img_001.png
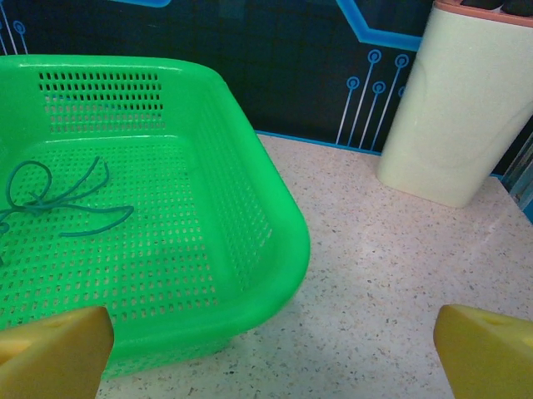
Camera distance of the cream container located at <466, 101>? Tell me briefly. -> Looks like 32.2 centimetres.
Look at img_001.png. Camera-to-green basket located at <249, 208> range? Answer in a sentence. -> It's roughly 23.8 centimetres from the lens.
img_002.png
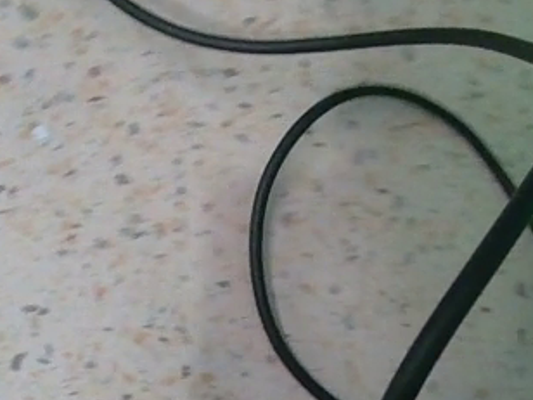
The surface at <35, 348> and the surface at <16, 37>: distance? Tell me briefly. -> roughly 7.3 centimetres
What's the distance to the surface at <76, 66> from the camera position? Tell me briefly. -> Roughly 17.0 centimetres from the viewpoint.
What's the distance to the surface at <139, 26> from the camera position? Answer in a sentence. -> The depth is 17.5 centimetres.
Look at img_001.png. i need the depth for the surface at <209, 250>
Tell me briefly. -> Depth: 29.0 centimetres.
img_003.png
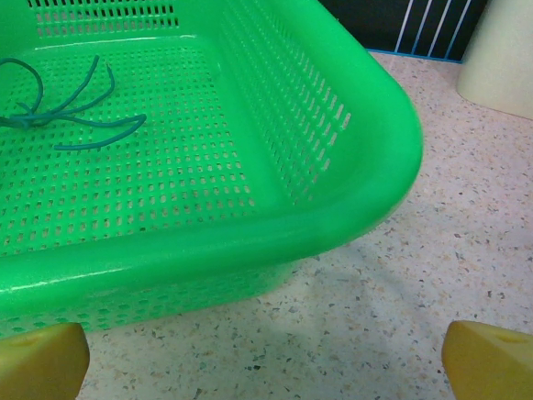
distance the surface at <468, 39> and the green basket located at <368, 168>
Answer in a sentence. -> The distance is about 37.0 centimetres.
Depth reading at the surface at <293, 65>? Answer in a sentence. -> The depth is 18.9 centimetres.
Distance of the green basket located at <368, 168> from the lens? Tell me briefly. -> 11.7 centimetres, roughly.
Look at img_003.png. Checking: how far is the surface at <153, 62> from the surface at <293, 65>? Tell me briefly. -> Roughly 18.0 centimetres in a straight line.
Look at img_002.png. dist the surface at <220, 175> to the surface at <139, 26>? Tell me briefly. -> Around 4.2 centimetres.
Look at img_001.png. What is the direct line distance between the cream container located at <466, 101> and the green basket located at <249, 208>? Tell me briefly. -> Around 25.0 centimetres, point to point.
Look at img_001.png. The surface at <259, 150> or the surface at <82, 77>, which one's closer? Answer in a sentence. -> The surface at <259, 150> is closer to the camera.
